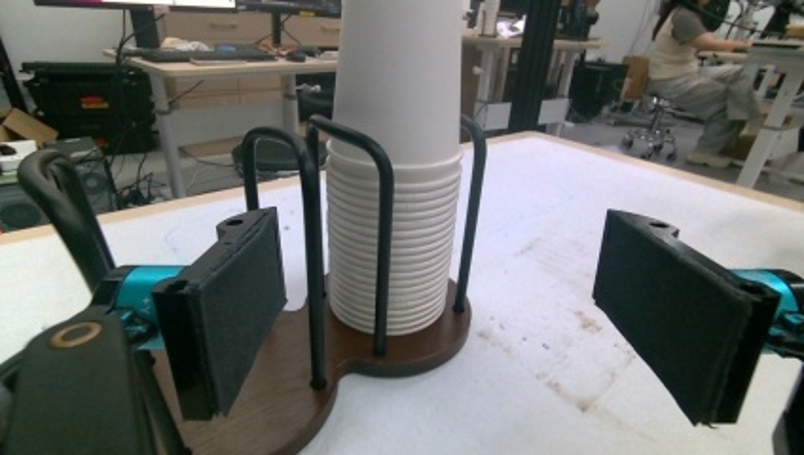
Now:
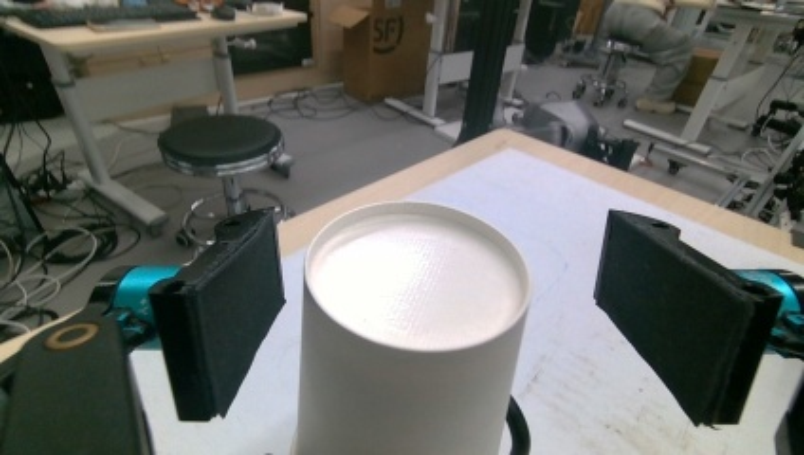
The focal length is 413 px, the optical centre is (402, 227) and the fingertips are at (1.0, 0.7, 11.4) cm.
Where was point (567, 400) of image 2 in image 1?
[555, 260]
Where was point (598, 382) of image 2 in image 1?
[585, 254]
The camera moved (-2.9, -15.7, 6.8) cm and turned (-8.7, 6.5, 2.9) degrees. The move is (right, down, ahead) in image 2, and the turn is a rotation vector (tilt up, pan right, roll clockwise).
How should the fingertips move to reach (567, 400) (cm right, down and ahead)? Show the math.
Match in image 1: (555, 260)
Lens distortion: small
Corrected for the turn = (555, 260) rotated by (8.7, -6.5, -2.9) degrees = (504, 191)
Disparity in y = 191 - 400 = -209 px
Pixels from centre = 191 - 227 = -36 px
Depth = (focal length * move down - pixels from centre * move ahead) / disparity = (413 * (-15.7) - (-36) * 6.8) / (-209) = (-6484.1 - (-244.8)) / (-209) = -6239.3 / (-209) = 29.9 cm
Right of the camera ≈ 12.1 cm
Down from the camera ≈ 12.7 cm
From the fingertips = (right, down, depth) - fingertips = (12.1, 12.7, 29.9) - (1.0, 0.7, 11.4) = (11.1, 12.0, 18.5) cm
Between the fingers? no
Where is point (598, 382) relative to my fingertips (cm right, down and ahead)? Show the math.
Match in image 1: (585, 254)
Lens distortion: small
Corrected for the turn = (585, 254) rotated by (8.7, -6.5, -2.9) degrees = (531, 184)
Disparity in y = 184 - 382 = -198 px
Pixels from centre = 184 - 227 = -43 px
Depth = (focal length * move down - pixels from centre * move ahead) / disparity = (413 * (-15.7) - (-43) * 6.8) / (-198) = (-6484.1 - (-292.4)) / (-198) = -6191.7 / (-198) = 31.3 cm
Right of the camera ≈ 15.0 cm
Down from the camera ≈ 11.8 cm
From the fingertips = (right, down, depth) - fingertips = (15.0, 11.8, 31.3) - (1.0, 0.7, 11.4) = (14.0, 11.1, 19.9) cm
Between the fingers? no
